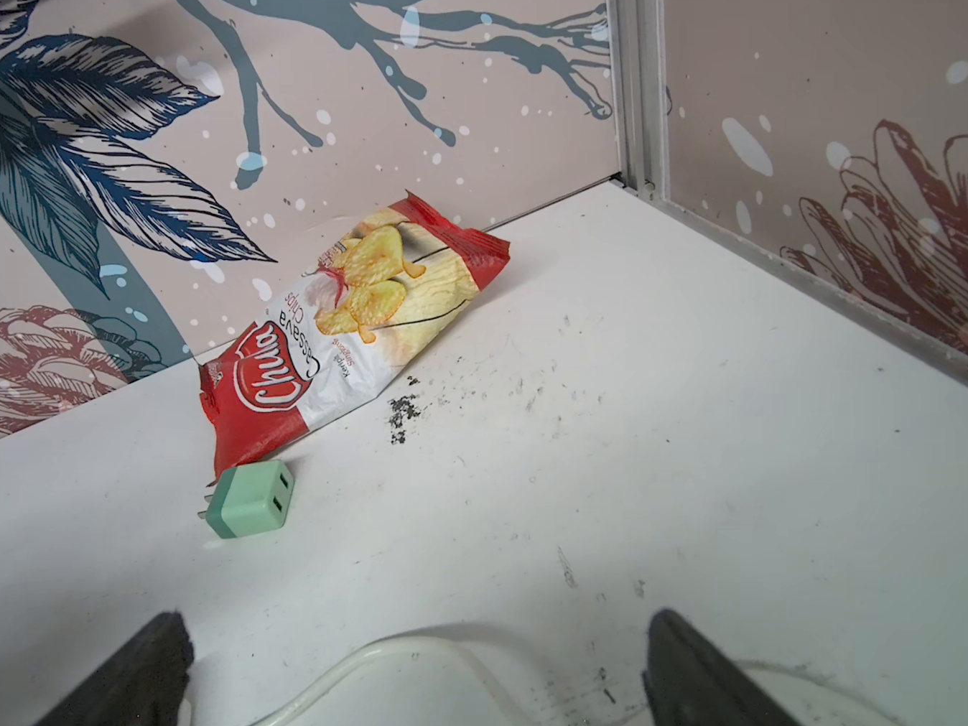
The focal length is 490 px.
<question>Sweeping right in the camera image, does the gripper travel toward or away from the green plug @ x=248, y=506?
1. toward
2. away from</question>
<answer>2</answer>
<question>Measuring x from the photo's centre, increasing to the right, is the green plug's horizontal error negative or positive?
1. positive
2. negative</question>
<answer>2</answer>
